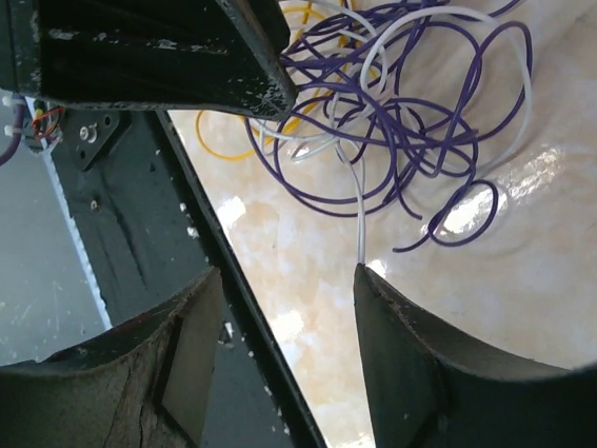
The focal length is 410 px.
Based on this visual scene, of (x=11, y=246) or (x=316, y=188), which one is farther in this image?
(x=11, y=246)

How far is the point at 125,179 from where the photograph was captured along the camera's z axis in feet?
0.979

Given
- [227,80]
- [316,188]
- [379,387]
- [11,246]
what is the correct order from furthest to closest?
[11,246] > [316,188] > [227,80] > [379,387]

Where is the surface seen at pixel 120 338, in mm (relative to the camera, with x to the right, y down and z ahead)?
(-36, 23, 84)

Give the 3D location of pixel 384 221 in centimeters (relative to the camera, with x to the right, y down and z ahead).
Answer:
(4.1, -0.1, 19.5)

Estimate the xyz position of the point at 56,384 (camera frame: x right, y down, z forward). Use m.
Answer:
(-0.025, 0.016, 0.042)

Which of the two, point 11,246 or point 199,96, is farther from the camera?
point 11,246

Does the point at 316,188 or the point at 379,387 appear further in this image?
the point at 316,188

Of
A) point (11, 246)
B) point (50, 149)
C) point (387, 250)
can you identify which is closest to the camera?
point (387, 250)

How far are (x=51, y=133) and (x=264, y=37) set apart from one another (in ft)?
0.967

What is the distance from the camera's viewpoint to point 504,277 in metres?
0.167

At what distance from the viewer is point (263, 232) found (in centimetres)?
23.6

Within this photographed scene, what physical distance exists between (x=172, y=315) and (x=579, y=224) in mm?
147

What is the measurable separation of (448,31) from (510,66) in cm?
3.1

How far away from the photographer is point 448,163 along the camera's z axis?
177 mm

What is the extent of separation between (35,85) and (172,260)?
0.591ft

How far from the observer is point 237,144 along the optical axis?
243 mm

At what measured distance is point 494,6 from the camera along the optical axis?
0.536 ft

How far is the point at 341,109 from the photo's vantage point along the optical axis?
0.203m

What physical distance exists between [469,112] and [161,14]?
125mm

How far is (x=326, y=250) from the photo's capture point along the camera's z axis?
0.213m

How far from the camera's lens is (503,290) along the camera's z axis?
6.59 inches

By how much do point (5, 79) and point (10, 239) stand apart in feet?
1.212
